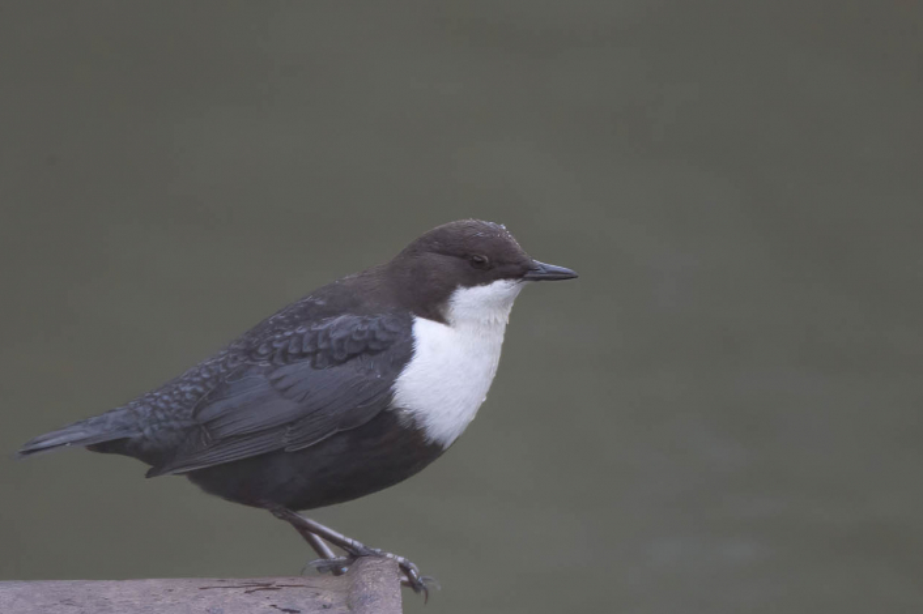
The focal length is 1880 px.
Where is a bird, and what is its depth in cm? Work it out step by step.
Position in the image: (336, 388)
Opposite edges: (22, 455), (571, 271)
Size in the image = √((571 − 22)² + (455 − 271)²) = 579 px
Real size ≈ 17.2 cm
Distance = focal length × real size ÷ size in the image = 1880 × 17.2 ÷ 579 = 55.8 cm
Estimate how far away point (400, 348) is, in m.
0.557
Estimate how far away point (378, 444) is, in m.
0.555
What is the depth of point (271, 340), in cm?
56.8
